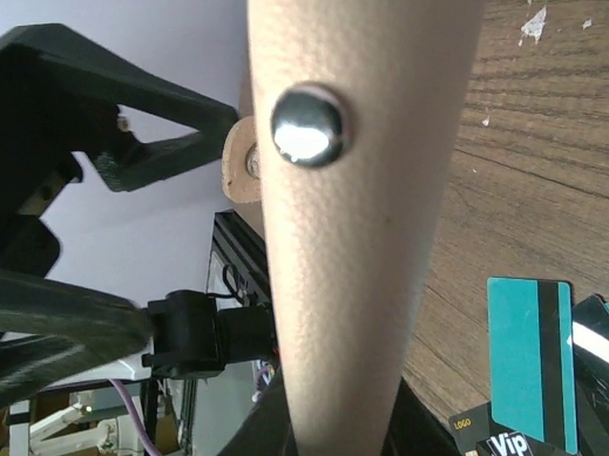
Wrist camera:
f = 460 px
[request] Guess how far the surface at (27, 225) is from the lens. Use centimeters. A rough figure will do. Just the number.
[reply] 17
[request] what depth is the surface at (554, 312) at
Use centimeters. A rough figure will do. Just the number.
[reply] 23
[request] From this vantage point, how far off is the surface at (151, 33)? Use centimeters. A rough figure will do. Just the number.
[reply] 66
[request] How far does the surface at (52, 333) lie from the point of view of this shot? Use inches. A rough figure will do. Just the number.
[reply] 4
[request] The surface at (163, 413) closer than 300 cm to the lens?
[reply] Yes.
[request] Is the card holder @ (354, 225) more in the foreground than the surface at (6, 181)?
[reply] Yes.
